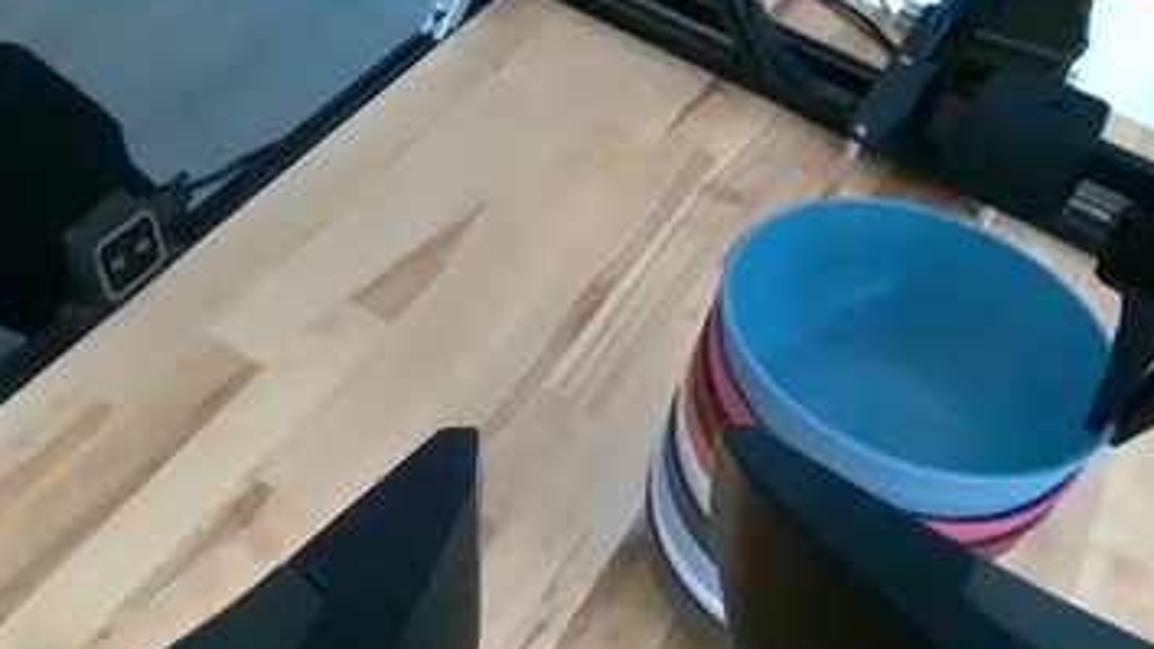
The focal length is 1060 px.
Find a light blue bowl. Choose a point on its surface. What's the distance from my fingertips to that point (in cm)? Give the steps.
Where the fingertips would meet: at (610, 468), depth ≈ 10.9 cm
Light blue bowl: at (914, 347), depth ≈ 44.8 cm
Forward = object depth - fingertip depth = 44.8 - 10.9 = 33.9 cm
Right of the fingertips ≈ 16.1 cm
Down from the fingertips ≈ 0.6 cm
Distance = sqrt(forward^2 + right^2 + down^2) = sqrt(33.9^2 + 16.1^2 + 0.6^2) = 37.5 cm
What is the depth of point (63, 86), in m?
1.031
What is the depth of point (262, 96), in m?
1.980
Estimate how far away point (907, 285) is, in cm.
44.6
